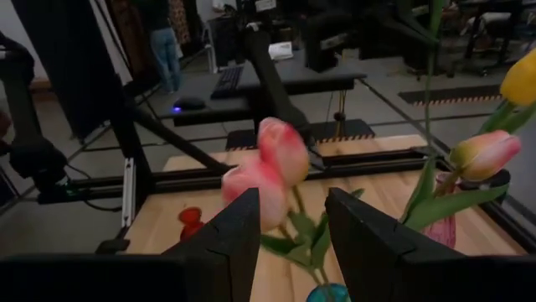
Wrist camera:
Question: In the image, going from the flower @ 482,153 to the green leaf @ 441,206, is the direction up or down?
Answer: down

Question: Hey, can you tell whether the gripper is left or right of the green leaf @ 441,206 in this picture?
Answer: left

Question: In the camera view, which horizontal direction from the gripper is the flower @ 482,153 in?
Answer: right

